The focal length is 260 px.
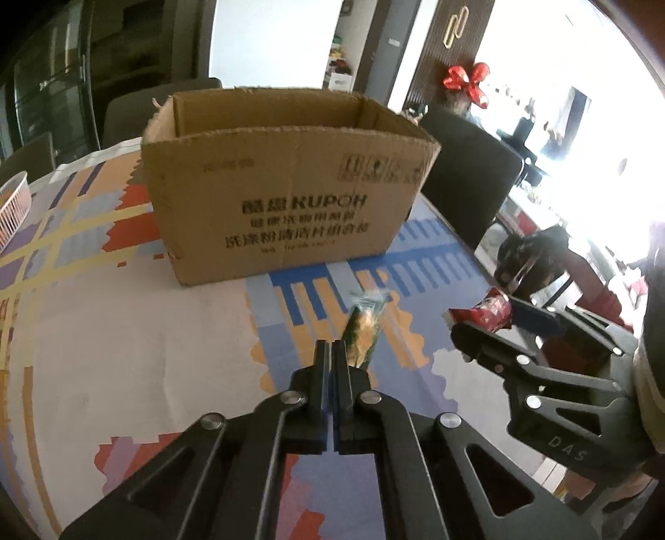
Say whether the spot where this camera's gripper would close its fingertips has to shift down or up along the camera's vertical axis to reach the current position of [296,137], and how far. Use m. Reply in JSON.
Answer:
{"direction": "up", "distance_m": 0.127}

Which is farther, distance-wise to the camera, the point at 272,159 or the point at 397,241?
the point at 397,241

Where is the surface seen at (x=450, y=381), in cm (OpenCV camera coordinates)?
(12.0, 9.8, 22.0)

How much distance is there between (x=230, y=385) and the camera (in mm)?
183

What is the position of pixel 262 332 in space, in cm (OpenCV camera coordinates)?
(-5.9, 4.5, 21.7)

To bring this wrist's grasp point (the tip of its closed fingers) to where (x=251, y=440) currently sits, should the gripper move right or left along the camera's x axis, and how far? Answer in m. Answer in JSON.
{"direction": "left", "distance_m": 0.020}

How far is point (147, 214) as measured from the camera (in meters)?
0.28

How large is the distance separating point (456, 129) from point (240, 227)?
75.4cm

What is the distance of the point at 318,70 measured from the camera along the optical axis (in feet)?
3.31

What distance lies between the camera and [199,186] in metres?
0.15

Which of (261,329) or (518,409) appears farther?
(261,329)

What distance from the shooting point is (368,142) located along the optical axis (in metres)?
0.16

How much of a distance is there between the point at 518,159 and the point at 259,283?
720 mm

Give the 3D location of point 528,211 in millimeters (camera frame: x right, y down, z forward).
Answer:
(1546, -554, 1487)

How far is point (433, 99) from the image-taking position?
196.4 centimetres

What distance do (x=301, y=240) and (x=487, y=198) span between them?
2.022 ft

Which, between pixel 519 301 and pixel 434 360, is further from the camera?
pixel 434 360

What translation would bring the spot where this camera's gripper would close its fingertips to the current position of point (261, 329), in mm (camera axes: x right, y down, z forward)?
(-60, 7, 89)

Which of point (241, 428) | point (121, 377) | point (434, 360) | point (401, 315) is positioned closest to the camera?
point (241, 428)

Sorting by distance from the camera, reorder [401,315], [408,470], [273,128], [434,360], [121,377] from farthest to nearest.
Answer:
[401,315] > [434,360] > [121,377] > [273,128] > [408,470]

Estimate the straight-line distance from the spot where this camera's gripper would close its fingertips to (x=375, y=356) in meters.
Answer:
0.11

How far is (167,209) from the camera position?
5.83 inches

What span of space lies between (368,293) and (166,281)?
21.3 centimetres

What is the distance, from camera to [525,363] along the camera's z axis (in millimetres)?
89

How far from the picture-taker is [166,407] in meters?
0.16

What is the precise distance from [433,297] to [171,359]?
0.917 feet

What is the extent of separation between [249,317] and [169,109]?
0.732ft
